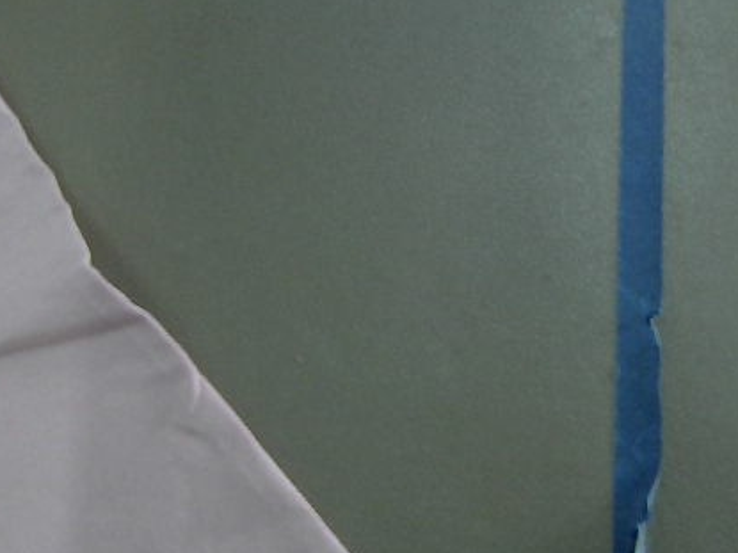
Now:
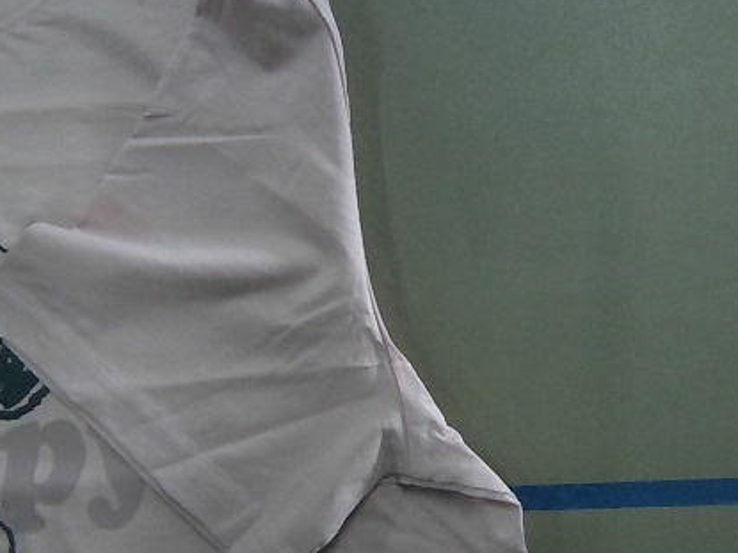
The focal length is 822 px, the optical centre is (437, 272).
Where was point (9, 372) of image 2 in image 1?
out of view
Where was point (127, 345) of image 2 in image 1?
out of view
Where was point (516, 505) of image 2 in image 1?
out of view
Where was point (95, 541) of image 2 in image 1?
out of view
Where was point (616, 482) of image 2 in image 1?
out of view
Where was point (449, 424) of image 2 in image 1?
out of view
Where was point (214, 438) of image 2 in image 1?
out of view
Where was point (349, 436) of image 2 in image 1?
out of view
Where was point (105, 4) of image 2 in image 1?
out of view
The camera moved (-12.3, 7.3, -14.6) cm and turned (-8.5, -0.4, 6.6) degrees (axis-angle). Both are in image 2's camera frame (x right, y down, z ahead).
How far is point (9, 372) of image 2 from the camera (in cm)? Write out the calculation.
Match in image 1: out of view, so can't triangulate
Depth by eye ≈ 34.2 cm
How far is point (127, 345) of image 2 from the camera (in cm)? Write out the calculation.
Match in image 1: out of view, so can't triangulate
Depth by eye ≈ 33.9 cm
